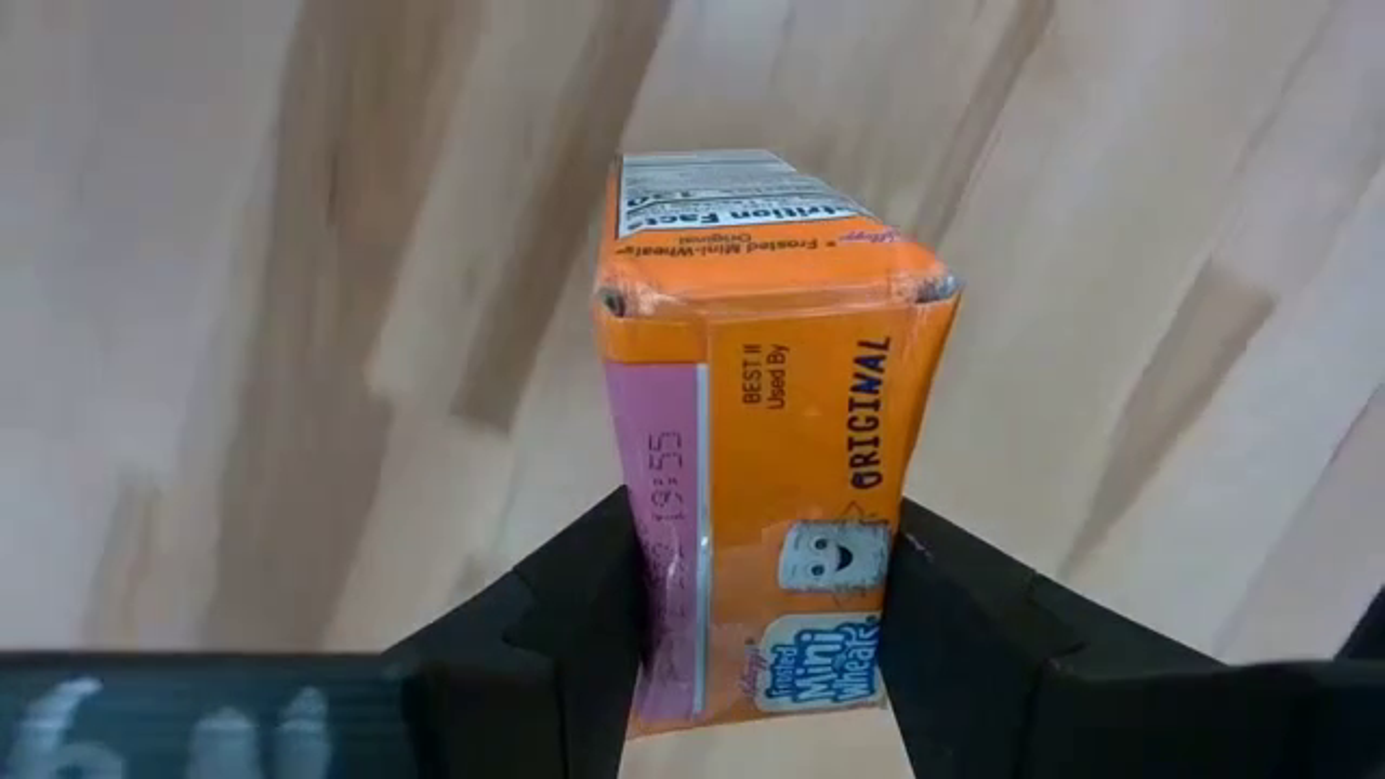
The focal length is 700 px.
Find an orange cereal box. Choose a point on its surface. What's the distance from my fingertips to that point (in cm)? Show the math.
Where the fingertips would meet: pixel (762, 518), depth ≈ 11.0 cm
Orange cereal box: pixel (775, 306), depth ≈ 7.6 cm
Ahead = object depth - fingertip depth = 7.6 - 11.0 = -3.4 cm
Right of the fingertips ≈ -0.2 cm
Down from the fingertips ≈ -2.9 cm
Total distance = √(ahead² + right² + down²) = √((-3.4)² + (-0.2)² + (-2.9)²) = 4.5 cm
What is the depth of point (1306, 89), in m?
0.211
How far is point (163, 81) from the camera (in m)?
0.178
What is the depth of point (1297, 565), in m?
0.257
